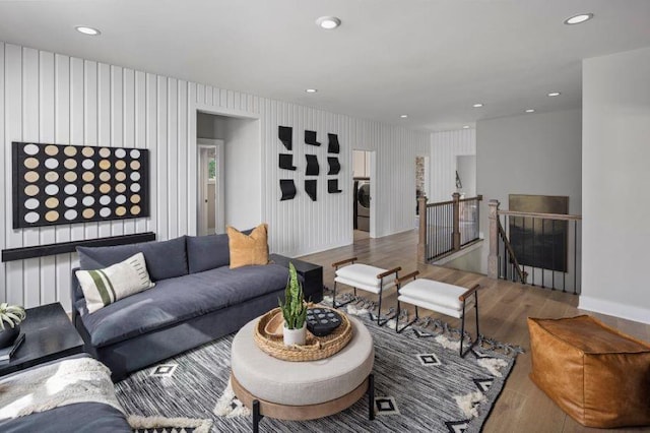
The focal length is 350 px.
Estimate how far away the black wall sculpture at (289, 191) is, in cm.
572.3
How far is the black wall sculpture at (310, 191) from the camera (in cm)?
612.9
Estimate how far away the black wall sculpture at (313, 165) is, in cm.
610.2
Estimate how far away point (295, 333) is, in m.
2.002
